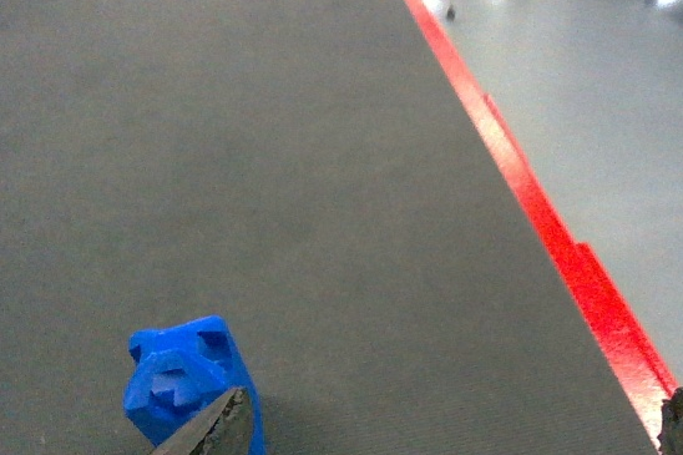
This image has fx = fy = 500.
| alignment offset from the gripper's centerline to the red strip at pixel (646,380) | Right by 0.14 meters, then down by 0.13 meters. |
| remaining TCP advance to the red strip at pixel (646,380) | 0.17 meters. |
